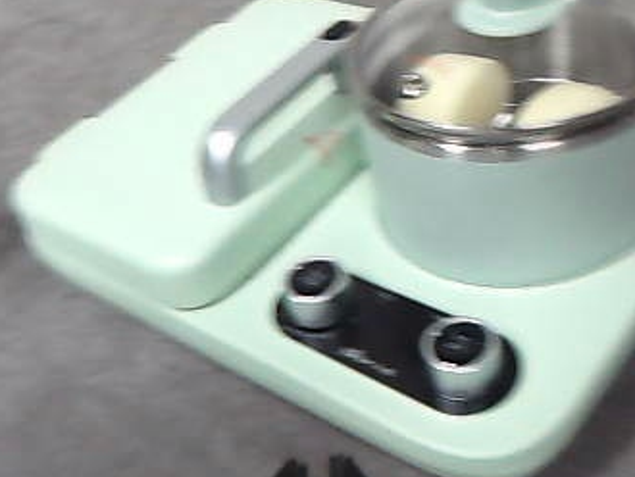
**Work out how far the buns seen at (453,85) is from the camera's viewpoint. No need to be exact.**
17 inches.

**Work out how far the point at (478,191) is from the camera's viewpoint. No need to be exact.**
15 inches.

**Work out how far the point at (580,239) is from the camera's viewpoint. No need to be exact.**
16 inches.

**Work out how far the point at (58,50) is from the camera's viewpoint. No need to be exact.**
33 inches.

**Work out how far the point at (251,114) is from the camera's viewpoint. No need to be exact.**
18 inches.

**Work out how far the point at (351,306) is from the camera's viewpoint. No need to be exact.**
17 inches.

